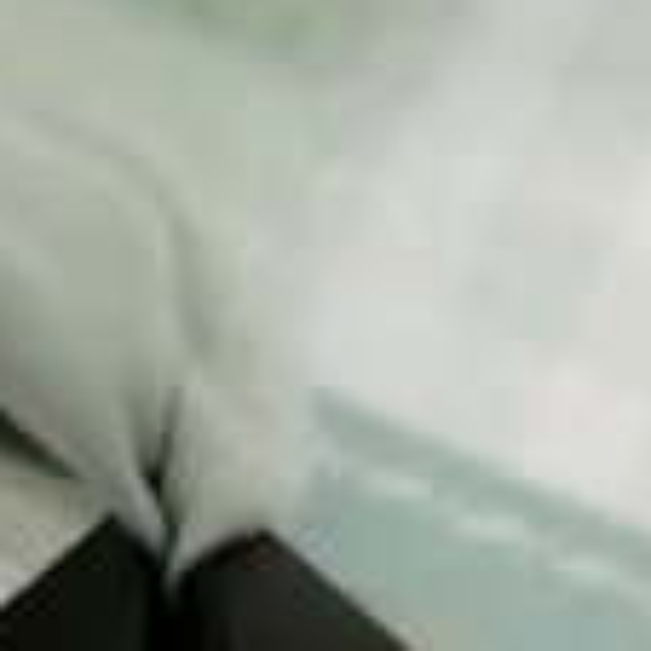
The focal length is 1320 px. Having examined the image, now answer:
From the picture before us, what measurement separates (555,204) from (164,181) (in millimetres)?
133

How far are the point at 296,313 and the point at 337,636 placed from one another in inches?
12.29

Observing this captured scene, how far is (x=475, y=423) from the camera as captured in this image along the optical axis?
1.515 feet

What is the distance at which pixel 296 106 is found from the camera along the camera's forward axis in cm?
45.3

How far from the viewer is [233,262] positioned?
451 millimetres

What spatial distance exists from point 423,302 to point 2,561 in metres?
0.168

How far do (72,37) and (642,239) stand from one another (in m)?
0.206

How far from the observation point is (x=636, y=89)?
459 mm

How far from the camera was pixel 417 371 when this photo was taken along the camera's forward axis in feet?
1.508

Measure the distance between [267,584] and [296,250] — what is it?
300 millimetres

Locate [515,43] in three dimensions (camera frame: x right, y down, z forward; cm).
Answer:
(6.4, -9.6, 45.5)

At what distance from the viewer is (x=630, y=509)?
46.7cm

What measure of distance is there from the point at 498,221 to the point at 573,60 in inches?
2.35

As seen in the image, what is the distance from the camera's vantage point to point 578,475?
18.31 inches

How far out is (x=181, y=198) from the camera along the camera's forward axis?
449mm

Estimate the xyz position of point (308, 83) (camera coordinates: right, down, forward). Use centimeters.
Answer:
(-0.6, -8.3, 45.3)

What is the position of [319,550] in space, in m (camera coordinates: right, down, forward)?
(-0.002, 0.077, 0.459)

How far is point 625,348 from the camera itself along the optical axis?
46.4cm
